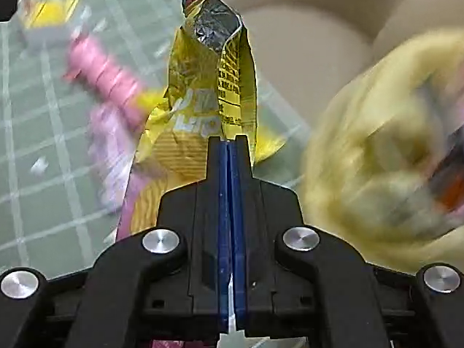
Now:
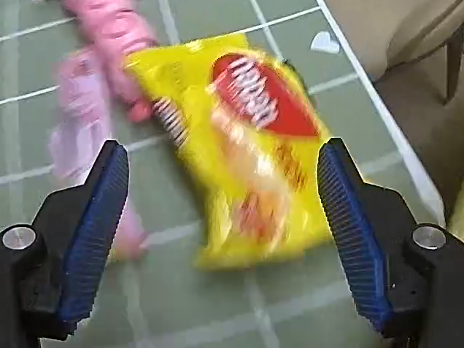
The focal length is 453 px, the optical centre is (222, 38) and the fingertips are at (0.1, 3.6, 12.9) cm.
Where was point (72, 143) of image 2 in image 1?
[104, 150]
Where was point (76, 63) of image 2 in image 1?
[103, 105]
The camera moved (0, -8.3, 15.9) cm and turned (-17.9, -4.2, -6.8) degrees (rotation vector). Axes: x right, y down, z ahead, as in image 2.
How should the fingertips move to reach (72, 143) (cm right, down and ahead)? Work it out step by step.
Match in image 1: (104, 150)
Lens distortion: large, but it has little effect on this depth
Without the rotation = (104, 150) rotated by (17.9, 4.2, 6.8) degrees = (138, -6)
Shift in y = -6 - 143 = -149 px
Pixels from centre = -6 - 38 = -44 px
Depth = (focal length × move down - pixels from centre × move ahead) / shift = (453 × (-8.3) - (-44) × 15.9) / (-149) = (-3759.9 - (-699.6)) / (-149) = -3060.3 / (-149) = 20.5 cm
Right of the camera ≈ -7.2 cm
Down from the camera ≈ 5.0 cm
From the fingertips = (right, down, depth) - fingertips = (-7.2, 5.0, 20.5) - (0.1, 3.6, 12.9) = (-7.3, 1.4, 7.6) cm
If I closed now, would that point be between the fingertips? no
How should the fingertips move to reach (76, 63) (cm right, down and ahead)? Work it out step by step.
Match in image 1: (103, 105)
Lens distortion: small
Without the rotation = (103, 105) rotated by (17.9, 4.2, 6.8) degrees = (139, -50)
Shift in y = -50 - 63 = -113 px
Pixels from centre = -50 - 38 = -88 px
Depth = (focal length × move down - pixels from centre × move ahead) / shift = (453 × (-8.3) - (-88) × 15.9) / (-113) = (-3759.9 - (-1399.2)) / (-113) = -2360.7 / (-113) = 20.9 cm
Right of the camera ≈ -7.0 cm
Down from the camera ≈ 1.2 cm
From the fingertips = (right, down, depth) - fingertips = (-7.0, 1.2, 20.9) - (0.1, 3.6, 12.9) = (-7.1, -2.4, 8.0) cm
If I closed now, would that point be between the fingertips? no
